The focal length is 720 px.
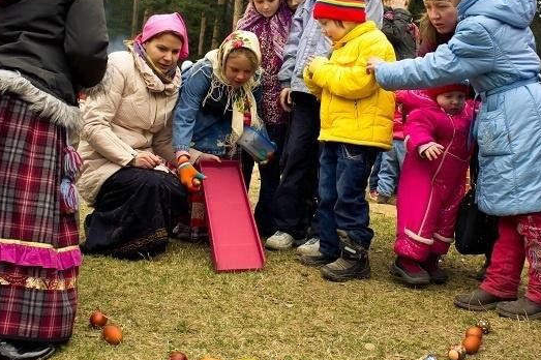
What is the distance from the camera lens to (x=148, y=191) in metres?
4.48

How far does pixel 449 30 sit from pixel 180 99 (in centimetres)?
178

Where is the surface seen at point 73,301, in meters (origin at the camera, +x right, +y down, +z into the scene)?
(-0.81, 0.50, 3.03)

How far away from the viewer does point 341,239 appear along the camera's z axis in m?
4.29

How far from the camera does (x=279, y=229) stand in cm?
504

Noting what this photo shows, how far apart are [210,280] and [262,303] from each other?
1.60 feet

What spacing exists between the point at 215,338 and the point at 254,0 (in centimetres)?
282

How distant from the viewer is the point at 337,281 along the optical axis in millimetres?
4209

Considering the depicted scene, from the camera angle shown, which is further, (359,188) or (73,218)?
(359,188)

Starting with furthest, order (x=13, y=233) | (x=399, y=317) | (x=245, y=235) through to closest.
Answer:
(x=245, y=235)
(x=399, y=317)
(x=13, y=233)

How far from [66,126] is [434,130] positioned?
213 cm

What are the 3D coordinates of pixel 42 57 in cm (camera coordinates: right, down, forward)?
(-91, -49, 294)

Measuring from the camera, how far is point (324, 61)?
14.1 ft

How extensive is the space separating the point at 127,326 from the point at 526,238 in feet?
6.56

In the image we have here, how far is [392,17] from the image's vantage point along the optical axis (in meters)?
6.79

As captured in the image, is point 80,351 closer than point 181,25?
Yes

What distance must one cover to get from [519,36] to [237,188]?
2.07m

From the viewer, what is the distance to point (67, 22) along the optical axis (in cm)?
293

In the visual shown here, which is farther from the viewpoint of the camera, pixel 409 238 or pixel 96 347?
pixel 409 238

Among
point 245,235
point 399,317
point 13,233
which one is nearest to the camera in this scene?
point 13,233

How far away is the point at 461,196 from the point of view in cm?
425

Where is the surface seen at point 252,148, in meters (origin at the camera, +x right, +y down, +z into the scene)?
(-0.12, -0.21, 4.81)

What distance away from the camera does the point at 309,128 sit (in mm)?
4717
